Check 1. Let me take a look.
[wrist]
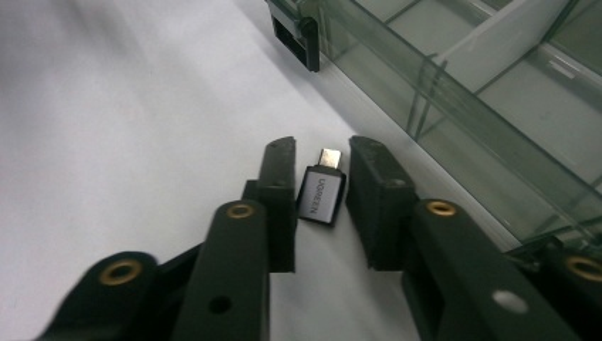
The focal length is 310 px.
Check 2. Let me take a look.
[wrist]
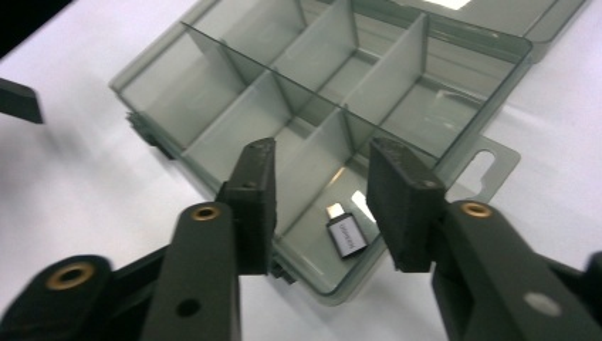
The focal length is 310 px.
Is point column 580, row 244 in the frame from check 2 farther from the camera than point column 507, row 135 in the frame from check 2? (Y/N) N.
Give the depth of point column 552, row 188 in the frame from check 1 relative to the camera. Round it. Around 6 cm.
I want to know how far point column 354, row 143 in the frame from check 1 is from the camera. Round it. Around 10 cm.
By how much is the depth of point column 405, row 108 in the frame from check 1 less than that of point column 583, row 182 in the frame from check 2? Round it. 4 cm.
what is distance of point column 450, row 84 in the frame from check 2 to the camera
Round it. Around 17 cm.
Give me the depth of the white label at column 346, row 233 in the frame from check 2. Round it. Around 15 cm.
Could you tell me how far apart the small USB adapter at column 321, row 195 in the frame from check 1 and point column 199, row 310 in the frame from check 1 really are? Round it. Around 6 cm.
